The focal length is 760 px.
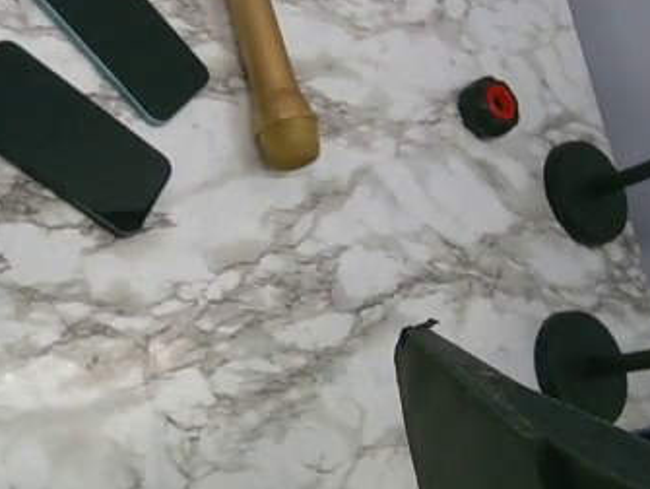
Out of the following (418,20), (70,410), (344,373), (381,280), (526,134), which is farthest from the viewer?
(526,134)

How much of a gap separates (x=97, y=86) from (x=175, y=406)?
23.0 cm

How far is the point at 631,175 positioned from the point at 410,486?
0.392 metres

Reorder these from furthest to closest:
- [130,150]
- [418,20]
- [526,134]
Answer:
1. [526,134]
2. [418,20]
3. [130,150]

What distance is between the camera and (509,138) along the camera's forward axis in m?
0.786

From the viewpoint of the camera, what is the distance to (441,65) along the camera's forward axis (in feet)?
2.480

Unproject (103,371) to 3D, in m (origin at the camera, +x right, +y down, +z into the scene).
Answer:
(-0.141, 0.081, 0.469)

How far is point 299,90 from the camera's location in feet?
1.921

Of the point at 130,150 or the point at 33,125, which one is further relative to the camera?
the point at 130,150

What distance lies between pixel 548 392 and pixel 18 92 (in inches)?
20.29

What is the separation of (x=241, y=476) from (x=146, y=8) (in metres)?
0.344

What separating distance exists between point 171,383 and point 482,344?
11.81 inches

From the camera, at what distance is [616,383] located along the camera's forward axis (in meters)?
0.748

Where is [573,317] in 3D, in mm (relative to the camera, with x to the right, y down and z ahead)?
(229, 68, 750)

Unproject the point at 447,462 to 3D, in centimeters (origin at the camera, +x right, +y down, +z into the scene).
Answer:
(1.9, 3.4, 12.3)

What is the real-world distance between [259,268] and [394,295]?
0.428 ft

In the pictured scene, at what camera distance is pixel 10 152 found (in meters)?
0.462

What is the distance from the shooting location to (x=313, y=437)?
55.1cm

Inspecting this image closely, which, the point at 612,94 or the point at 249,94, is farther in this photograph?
the point at 612,94

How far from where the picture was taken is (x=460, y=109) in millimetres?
751

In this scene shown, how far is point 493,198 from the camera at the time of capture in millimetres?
746

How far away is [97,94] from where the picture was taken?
1.710ft

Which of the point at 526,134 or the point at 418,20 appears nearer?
the point at 418,20
